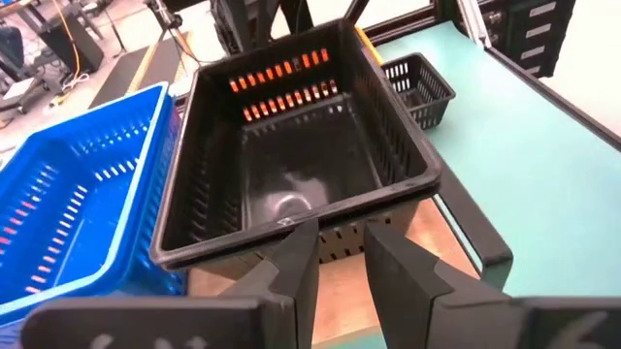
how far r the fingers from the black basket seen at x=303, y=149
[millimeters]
about 119 millimeters
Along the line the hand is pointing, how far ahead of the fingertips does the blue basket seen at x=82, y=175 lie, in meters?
about 0.129 meters
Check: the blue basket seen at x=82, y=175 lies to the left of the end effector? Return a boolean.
true
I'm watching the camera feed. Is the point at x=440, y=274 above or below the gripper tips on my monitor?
below
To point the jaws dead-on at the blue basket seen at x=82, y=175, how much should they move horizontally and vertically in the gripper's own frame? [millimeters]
189 millimeters to the left, 26 millimeters down
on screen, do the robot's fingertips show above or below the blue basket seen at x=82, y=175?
below
